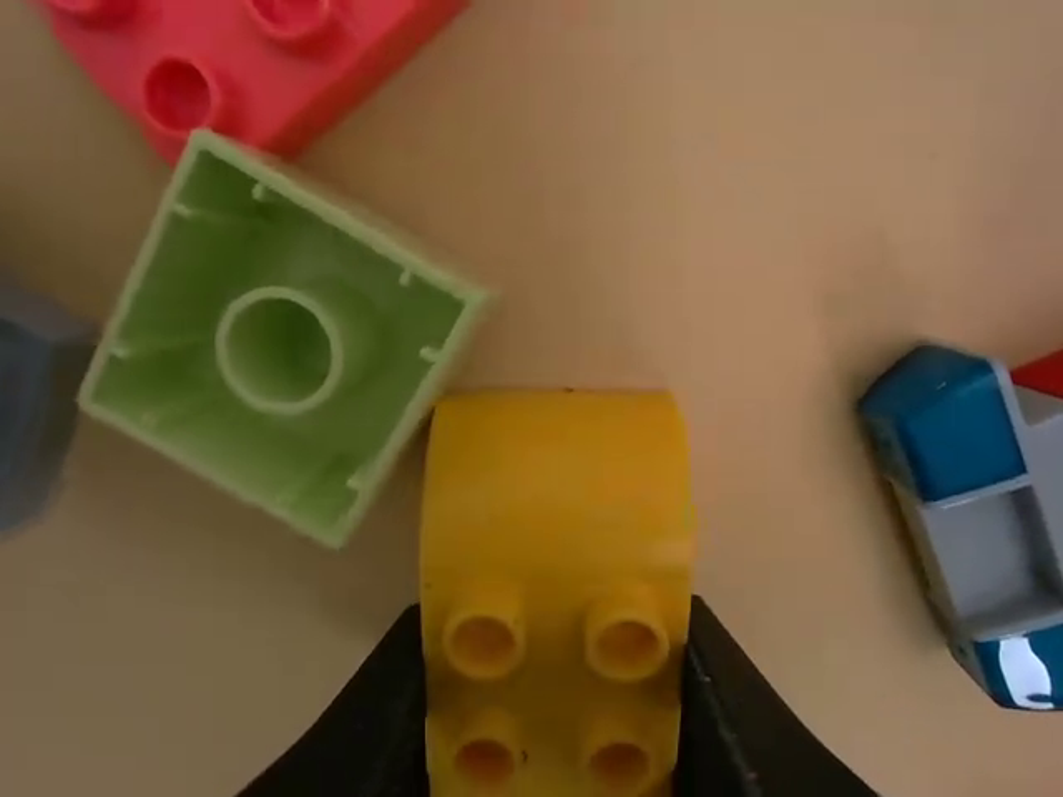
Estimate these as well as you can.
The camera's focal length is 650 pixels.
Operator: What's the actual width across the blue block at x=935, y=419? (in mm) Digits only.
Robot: 16
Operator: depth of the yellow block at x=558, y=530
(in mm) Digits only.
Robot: 71
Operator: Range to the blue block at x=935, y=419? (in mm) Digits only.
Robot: 76
